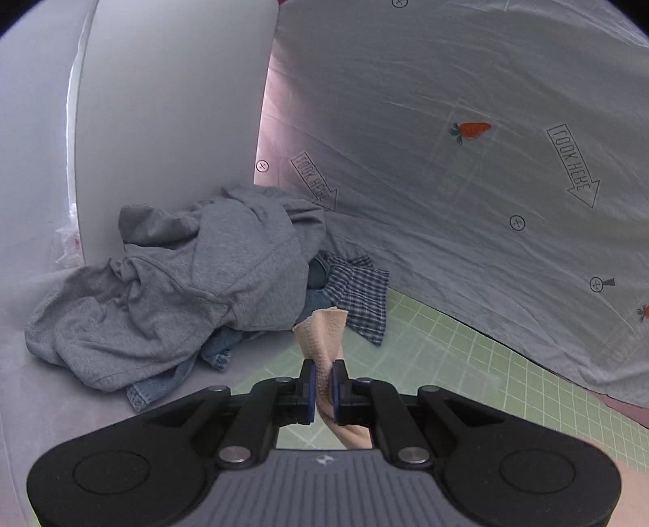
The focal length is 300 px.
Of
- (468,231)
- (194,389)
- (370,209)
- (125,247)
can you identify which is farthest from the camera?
(370,209)

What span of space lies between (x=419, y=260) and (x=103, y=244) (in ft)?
1.851

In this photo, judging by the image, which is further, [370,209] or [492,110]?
[370,209]

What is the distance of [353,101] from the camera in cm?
47.6

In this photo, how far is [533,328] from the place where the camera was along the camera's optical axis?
1.504 feet

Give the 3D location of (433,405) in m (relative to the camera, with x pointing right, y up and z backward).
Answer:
(0.033, -0.033, -0.083)

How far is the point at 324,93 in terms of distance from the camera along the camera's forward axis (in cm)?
49.4

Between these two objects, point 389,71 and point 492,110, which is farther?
point 389,71

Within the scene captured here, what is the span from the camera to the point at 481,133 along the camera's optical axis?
15.22 inches

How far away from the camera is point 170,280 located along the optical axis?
31.4cm

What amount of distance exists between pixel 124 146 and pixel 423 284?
576 mm

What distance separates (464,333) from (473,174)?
0.910 feet

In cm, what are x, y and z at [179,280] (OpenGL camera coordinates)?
(-16.1, 1.7, -31.2)

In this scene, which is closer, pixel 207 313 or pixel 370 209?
pixel 207 313

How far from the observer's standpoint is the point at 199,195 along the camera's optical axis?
1.689ft

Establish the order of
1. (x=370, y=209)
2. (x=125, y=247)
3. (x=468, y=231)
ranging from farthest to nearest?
1. (x=370, y=209)
2. (x=468, y=231)
3. (x=125, y=247)

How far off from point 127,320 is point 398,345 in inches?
14.81

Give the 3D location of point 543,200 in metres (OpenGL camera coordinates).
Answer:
(0.363, 0.159, -0.385)

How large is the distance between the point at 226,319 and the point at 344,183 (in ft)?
1.316

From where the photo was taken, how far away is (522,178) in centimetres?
39.0

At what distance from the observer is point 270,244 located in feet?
1.205

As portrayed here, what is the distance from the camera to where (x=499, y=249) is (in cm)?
47.3

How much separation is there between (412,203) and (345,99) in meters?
0.240
